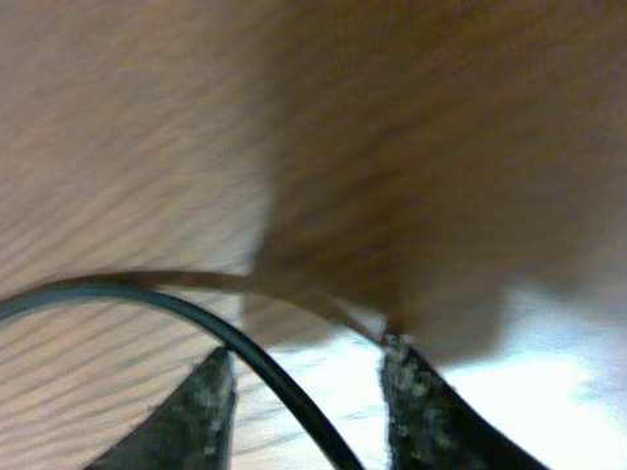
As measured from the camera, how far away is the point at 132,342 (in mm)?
114

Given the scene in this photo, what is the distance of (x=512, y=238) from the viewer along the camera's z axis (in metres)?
0.079

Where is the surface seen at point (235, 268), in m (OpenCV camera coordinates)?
(-0.018, 0.008, 0.097)

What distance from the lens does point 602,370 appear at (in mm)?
83

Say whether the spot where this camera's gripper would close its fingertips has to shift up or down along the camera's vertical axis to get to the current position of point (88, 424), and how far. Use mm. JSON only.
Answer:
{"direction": "down", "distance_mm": 27}

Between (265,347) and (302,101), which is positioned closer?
(302,101)

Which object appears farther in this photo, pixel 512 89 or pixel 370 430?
pixel 370 430

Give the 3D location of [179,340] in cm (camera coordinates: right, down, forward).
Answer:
(-3.5, 2.7, 10.9)

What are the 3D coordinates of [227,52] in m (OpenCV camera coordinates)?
(-0.016, -0.035, 0.080)

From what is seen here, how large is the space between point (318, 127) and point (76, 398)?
11.5 centimetres

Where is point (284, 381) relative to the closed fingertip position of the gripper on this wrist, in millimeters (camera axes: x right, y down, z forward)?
(-4, -1, 0)

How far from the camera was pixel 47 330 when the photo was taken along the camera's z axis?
12.2 cm

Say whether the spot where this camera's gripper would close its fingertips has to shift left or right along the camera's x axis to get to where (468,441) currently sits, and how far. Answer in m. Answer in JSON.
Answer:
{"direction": "right", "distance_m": 0.023}

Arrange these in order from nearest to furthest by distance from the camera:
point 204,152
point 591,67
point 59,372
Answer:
point 591,67
point 204,152
point 59,372

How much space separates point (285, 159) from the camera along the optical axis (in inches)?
3.34

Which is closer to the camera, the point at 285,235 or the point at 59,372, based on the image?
the point at 285,235

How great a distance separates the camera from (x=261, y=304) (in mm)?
99

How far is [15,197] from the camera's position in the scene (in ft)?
0.352

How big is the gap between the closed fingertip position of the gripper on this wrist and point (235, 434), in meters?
0.035

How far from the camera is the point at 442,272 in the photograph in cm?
8.5

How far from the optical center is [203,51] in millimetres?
82

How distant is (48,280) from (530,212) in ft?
0.392

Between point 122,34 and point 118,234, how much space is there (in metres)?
0.045

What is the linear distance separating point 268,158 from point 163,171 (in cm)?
2.5

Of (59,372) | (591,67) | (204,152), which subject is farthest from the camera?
(59,372)

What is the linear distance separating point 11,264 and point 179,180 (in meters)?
0.064

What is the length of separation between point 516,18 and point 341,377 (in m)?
0.080
